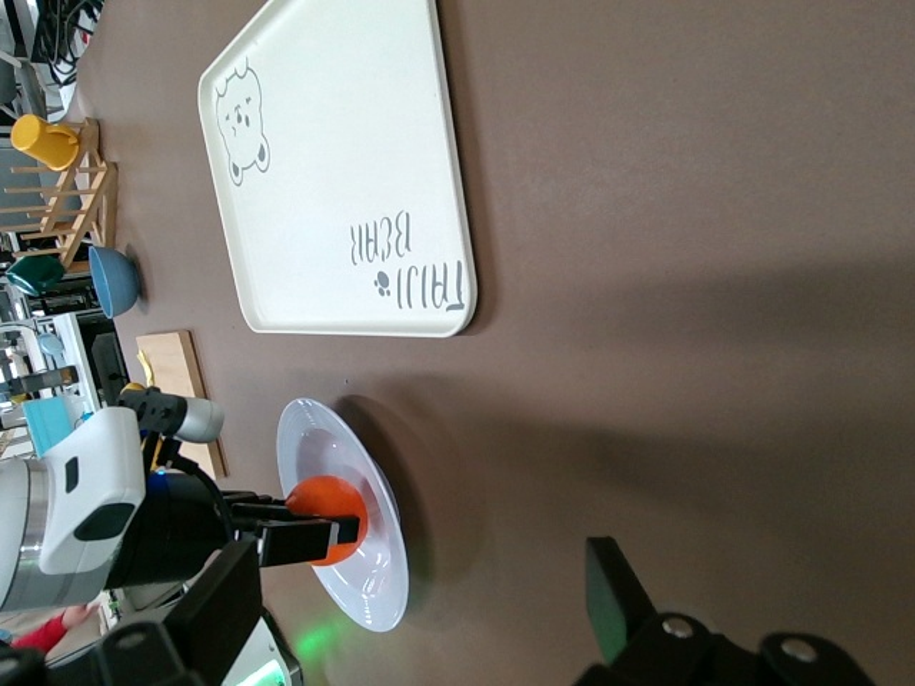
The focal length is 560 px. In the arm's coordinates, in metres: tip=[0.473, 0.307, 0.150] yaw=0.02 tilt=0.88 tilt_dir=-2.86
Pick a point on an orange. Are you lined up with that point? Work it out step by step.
Orange: pixel (325, 496)
Where the gripper would land if lowered straight down: (678, 405)
Error right in the image: about -0.277 m
Error up in the image: about -0.163 m
Image right, in the arm's axes = (cos(yaw), sin(yaw)) = (cos(0.02), sin(0.02)) = (1.000, 0.020)
Image up, in the arm's axes = (-sin(yaw), cos(yaw)) = (-0.020, 1.000)
Move = error right * image right + error up * image up = -0.277 * (1.000, 0.020) + (-0.163) * (-0.020, 1.000) = (-0.274, -0.169) m
New position = tip + move = (0.473, 0.307) + (-0.274, -0.169) = (0.199, 0.138) m
Length of the move = sqrt((-0.274)^2 + (-0.169)^2) = 0.322 m
Lined up (within 0.02 m)? 0.322 >= 0.02, so no
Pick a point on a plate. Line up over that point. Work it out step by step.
Plate: pixel (316, 443)
Where the gripper would land if lowered straight down: (678, 405)
Error right in the image: about -0.337 m
Error up in the image: about -0.145 m
Image right, in the arm's axes = (cos(yaw), sin(yaw)) = (cos(0.02), sin(0.02)) = (1.000, 0.020)
Image up, in the arm's axes = (-sin(yaw), cos(yaw)) = (-0.020, 1.000)
Move = error right * image right + error up * image up = -0.337 * (1.000, 0.020) + (-0.145) * (-0.020, 1.000) = (-0.334, -0.152) m
New position = tip + move = (0.473, 0.307) + (-0.334, -0.152) = (0.139, 0.155) m
Length of the move = sqrt((-0.334)^2 + (-0.152)^2) = 0.367 m
Lined up already (within 0.02 m)? 0.367 >= 0.02, so no
